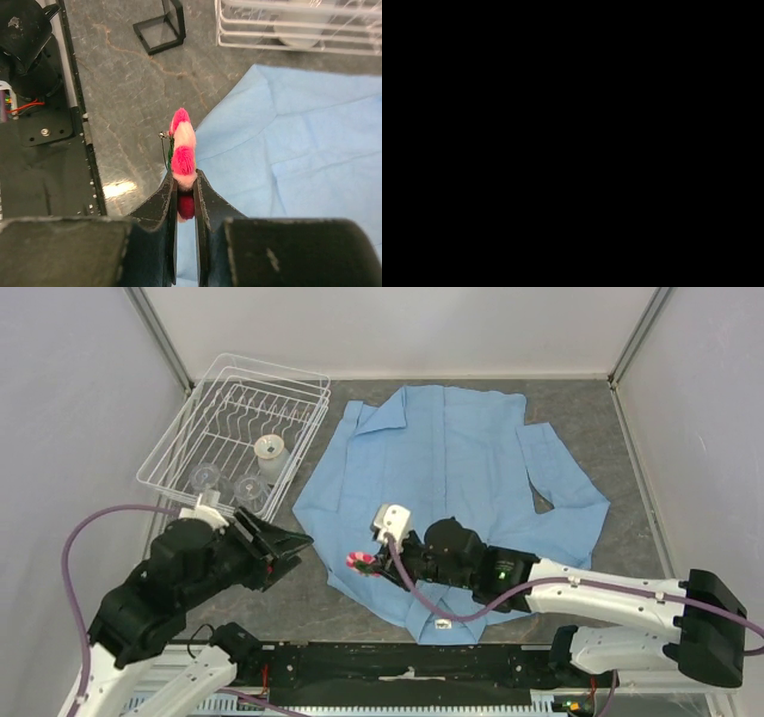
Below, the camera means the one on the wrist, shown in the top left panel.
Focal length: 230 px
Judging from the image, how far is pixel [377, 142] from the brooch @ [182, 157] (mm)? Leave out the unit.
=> 401
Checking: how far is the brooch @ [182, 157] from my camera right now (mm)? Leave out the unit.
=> 121
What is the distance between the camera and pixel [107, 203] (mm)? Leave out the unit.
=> 311
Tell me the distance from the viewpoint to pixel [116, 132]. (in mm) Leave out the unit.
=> 348
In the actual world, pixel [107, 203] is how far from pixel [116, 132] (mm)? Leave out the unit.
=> 103
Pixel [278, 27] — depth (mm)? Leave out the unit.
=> 392
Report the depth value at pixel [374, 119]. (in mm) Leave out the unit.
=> 390
